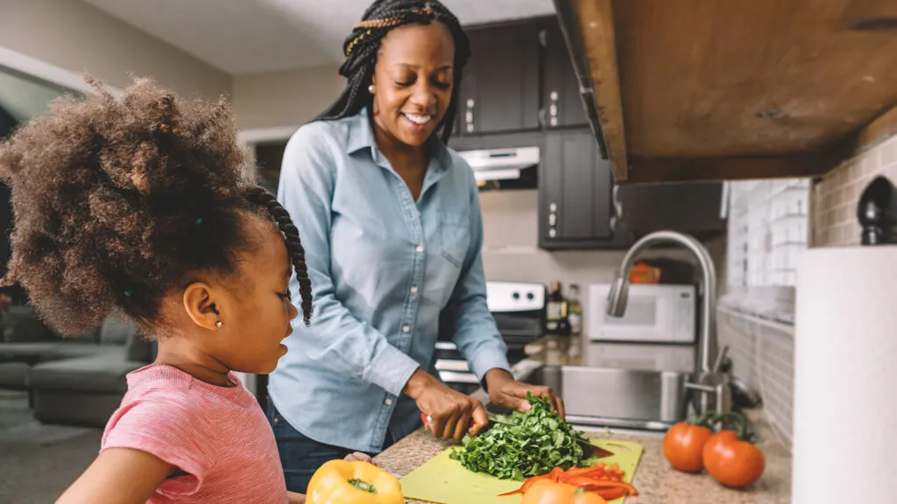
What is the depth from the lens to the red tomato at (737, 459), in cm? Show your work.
Edges: (702, 459), (765, 459)
True size across the view: about 9.7 cm
Apparent size = 765 - 702 = 63 px
Focal length: about 620 px
Distance = focal length * true size / apparent size = 620 * 9.7 / 63 = 95.5 cm
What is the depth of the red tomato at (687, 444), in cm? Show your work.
Edges: (690, 422), (679, 470)
True size across the view: about 8.2 cm
Apparent size = sqrt((690 - 679)^2 + (470 - 422)^2) = 49 px
Distance = focal length * true size / apparent size = 620 * 8.2 / 49 = 103.8 cm
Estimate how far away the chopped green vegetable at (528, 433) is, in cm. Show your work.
Edges: (449, 453), (590, 457)
True size across the view: about 20.4 cm
Apparent size = sqrt((590 - 449)^2 + (457 - 453)^2) = 141 px
Distance = focal length * true size / apparent size = 620 * 20.4 / 141 = 89.7 cm
